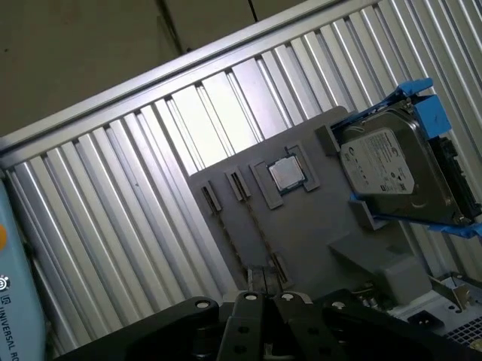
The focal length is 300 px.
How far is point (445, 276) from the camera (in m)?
0.364
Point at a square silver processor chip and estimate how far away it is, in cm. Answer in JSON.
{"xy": [287, 173], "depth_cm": 33.6}
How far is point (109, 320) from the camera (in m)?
0.346
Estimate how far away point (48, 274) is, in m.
0.343
